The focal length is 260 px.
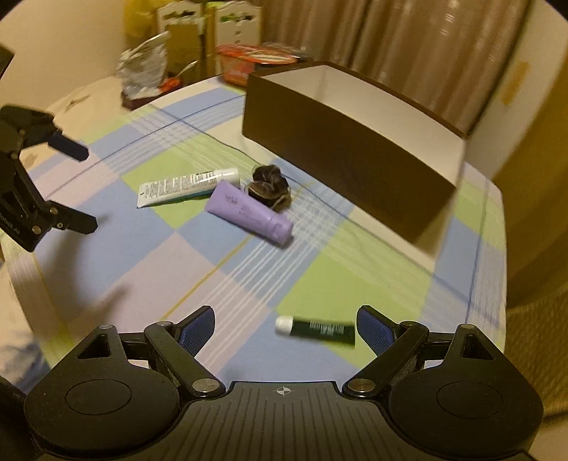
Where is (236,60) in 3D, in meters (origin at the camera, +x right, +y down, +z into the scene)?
(-0.107, -0.418, 0.485)

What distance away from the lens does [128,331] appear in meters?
0.215

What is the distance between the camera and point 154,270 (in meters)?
0.258

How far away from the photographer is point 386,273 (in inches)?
12.22

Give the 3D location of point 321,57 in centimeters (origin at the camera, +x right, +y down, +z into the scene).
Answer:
(23.5, -118.5, 135.5)

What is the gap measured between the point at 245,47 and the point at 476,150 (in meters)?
1.009

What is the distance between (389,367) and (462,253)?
397 millimetres

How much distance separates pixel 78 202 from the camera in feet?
0.941

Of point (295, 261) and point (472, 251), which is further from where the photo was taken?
point (472, 251)

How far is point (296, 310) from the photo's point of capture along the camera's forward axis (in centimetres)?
26.3

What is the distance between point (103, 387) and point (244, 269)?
0.235m

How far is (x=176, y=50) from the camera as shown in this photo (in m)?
0.974

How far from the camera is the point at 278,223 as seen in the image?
0.292m

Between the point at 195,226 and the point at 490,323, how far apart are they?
42.9 cm

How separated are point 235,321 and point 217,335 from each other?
0.075ft

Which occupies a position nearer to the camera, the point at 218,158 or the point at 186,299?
the point at 186,299

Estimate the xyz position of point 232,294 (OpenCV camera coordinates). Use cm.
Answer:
(-5.2, 5.0, 26.1)

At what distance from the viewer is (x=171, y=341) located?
0.076m

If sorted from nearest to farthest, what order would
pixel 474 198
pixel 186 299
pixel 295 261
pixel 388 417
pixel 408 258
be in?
1. pixel 388 417
2. pixel 186 299
3. pixel 295 261
4. pixel 408 258
5. pixel 474 198

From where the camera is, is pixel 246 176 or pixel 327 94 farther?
pixel 327 94

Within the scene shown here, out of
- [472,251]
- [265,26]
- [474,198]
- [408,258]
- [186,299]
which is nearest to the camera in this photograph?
[186,299]

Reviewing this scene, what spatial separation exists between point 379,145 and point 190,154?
0.277 meters

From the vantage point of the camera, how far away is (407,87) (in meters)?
1.217
